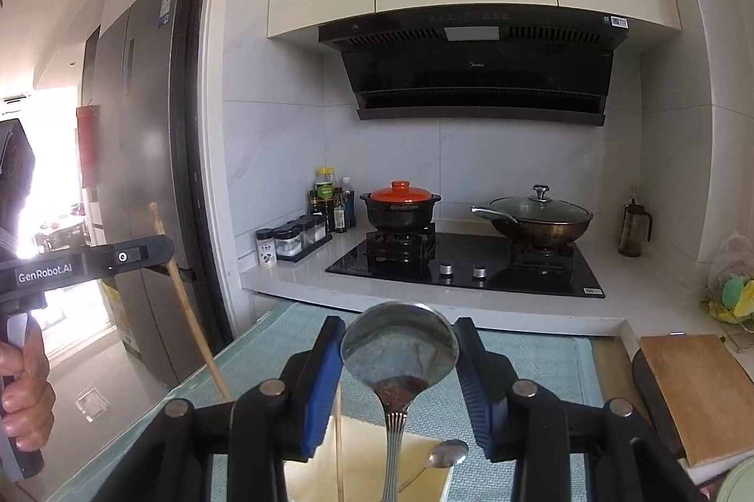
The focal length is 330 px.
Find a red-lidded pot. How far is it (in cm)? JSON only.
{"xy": [401, 207], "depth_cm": 94.8}
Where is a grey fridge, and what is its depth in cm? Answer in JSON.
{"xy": [137, 66], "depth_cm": 78.3}
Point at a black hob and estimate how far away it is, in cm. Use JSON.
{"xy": [463, 261], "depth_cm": 95.8}
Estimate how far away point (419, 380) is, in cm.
10.6
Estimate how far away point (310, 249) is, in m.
1.07
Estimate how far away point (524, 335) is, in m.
0.67
